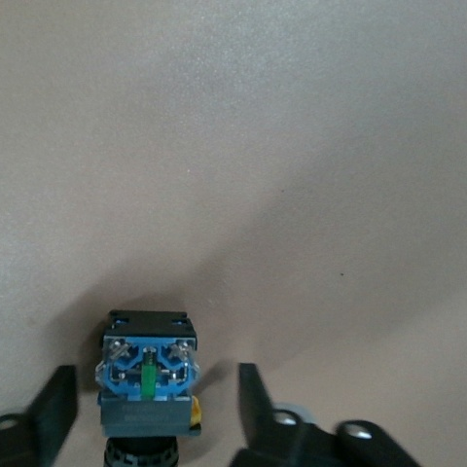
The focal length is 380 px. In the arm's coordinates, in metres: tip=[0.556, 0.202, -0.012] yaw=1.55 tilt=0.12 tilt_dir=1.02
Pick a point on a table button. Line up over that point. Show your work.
Table button: pixel (148, 375)
Where the gripper would land: (158, 380)
Offset right in the image ≈ -0.004 m
Offset up in the image ≈ 0.020 m
Image right, in the arm's axes = (cos(yaw), sin(yaw)) = (cos(1.55), sin(1.55)) = (0.021, 1.000)
Image up, in the arm's axes = (-sin(yaw), cos(yaw)) = (-1.000, 0.021)
Move = offset right × image right + offset up × image up = -0.004 × (0.021, 1.000) + 0.020 × (-1.000, 0.021) = (-0.020, -0.004) m
Goal = tip + move = (0.556, 0.202) + (-0.020, -0.004) = (0.536, 0.198) m
Length of the move = √((-0.020)² + (-0.004)²) = 0.02040 m
Already lined up (within 0.02 m)? 0.02040 ≥ 0.02, so no
